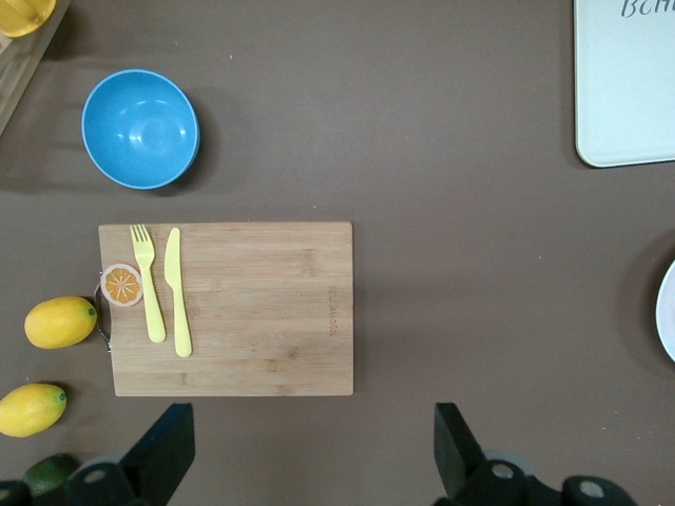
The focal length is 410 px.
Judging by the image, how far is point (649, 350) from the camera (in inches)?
22.14

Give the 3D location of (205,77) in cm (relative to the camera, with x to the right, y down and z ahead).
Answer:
(-17.0, -22.7, 51.0)

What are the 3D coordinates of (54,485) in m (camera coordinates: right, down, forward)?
(-0.382, 0.304, 0.541)

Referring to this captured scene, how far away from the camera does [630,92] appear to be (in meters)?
0.509

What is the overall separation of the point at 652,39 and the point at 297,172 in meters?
0.467

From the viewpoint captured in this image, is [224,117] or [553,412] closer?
[224,117]

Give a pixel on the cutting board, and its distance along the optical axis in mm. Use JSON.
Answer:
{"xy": [233, 308], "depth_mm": 541}

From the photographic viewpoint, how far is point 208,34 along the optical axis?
1.651 feet

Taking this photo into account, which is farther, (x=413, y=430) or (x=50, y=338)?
(x=413, y=430)

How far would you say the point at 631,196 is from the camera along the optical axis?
1.743 feet

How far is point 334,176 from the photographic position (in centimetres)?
52.8

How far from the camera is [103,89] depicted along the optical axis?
1.519 feet

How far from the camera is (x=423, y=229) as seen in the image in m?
0.538

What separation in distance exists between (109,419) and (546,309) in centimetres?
63.2

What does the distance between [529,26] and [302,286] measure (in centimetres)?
43.2

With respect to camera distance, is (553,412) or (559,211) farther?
(553,412)

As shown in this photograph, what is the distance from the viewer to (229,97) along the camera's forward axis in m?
0.514

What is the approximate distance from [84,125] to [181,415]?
455mm
